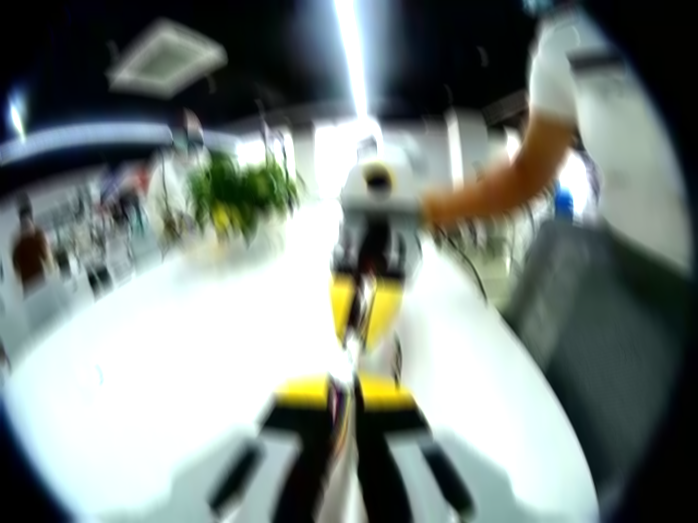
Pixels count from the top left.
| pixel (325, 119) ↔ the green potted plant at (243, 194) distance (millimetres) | 5498 |
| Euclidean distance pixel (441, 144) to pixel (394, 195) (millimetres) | 5961 |
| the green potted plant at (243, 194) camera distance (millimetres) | 571 |
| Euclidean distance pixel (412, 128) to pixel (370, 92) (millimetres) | 1794 |
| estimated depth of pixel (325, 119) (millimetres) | 4759 |
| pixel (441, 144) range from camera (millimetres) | 4720 |
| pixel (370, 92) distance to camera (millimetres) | 3364 |
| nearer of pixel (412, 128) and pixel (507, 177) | pixel (507, 177) |
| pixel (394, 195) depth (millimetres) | 201 |
